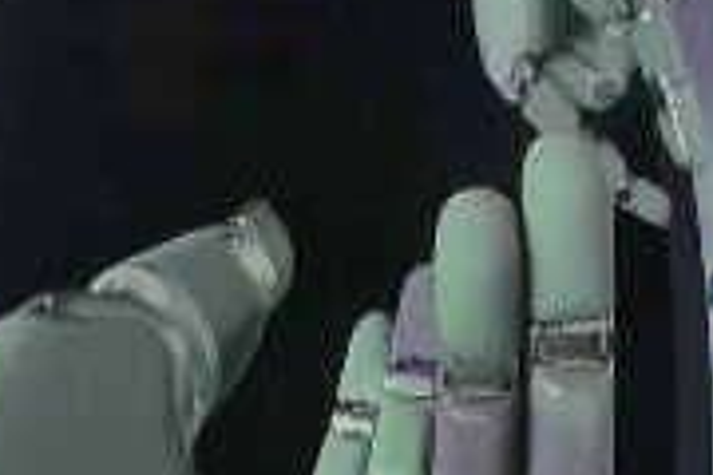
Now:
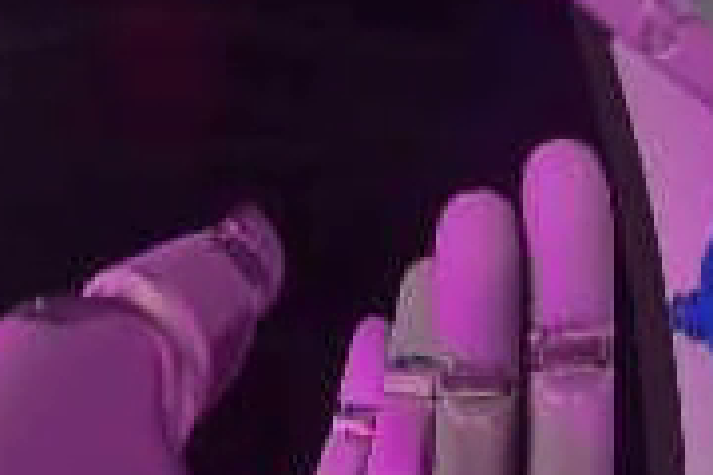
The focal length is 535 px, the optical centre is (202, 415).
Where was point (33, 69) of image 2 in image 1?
[74, 10]
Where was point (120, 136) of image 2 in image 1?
[163, 80]
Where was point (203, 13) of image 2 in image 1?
out of view
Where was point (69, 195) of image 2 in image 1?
[111, 137]
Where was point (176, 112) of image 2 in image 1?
[219, 58]
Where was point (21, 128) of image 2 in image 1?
[62, 69]
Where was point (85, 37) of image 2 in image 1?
out of view
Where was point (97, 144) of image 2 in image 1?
[139, 87]
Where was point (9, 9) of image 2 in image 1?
out of view
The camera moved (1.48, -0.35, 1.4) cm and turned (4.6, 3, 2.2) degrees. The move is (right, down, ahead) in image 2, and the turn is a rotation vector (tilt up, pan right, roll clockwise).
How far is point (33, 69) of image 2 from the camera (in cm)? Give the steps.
Match in image 1: (74, 10)
Lens distortion: too large to triangulate
Depth by eye ≈ 123.1 cm
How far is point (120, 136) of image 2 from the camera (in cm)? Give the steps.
Match in image 1: (163, 80)
Lens distortion: too large to triangulate
Depth by eye ≈ 100.9 cm
